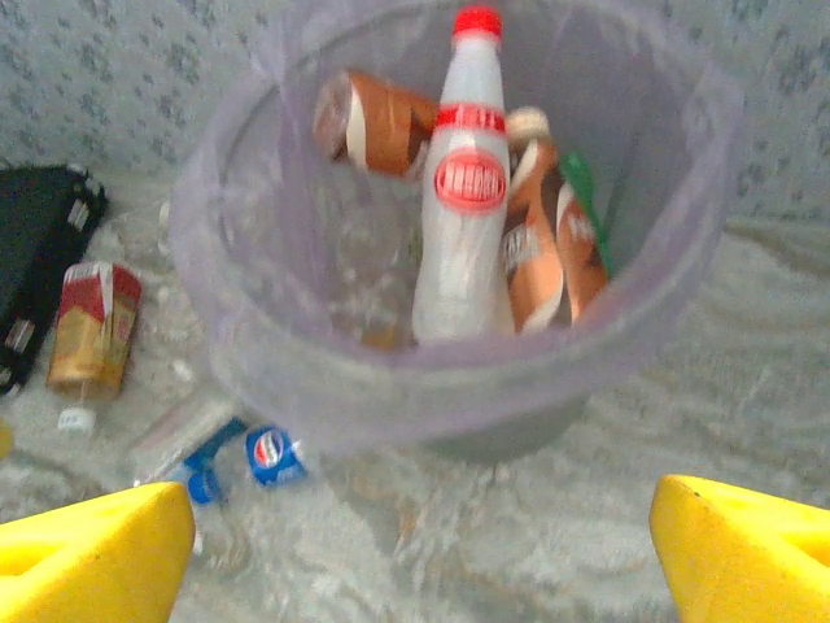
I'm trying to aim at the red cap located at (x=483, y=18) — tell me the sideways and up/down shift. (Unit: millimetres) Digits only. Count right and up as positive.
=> +40, +103
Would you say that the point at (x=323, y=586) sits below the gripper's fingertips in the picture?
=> Yep
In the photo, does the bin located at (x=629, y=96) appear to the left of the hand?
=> Nope
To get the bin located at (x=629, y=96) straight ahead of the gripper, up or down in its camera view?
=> up
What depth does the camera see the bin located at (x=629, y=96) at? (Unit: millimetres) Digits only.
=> 290
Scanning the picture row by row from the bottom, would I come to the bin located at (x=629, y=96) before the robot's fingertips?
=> Nope
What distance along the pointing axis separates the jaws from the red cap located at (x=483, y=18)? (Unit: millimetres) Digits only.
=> 281
